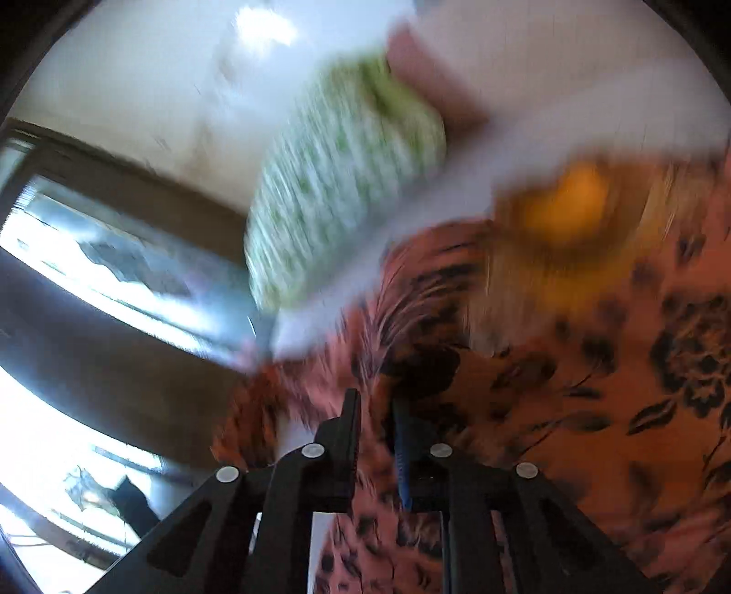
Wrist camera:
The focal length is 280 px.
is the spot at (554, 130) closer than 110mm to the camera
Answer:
No
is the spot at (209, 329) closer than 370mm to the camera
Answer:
No
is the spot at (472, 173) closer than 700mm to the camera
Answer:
Yes
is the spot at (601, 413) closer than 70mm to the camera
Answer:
No
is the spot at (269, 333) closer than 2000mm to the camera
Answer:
Yes
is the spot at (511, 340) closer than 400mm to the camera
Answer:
Yes
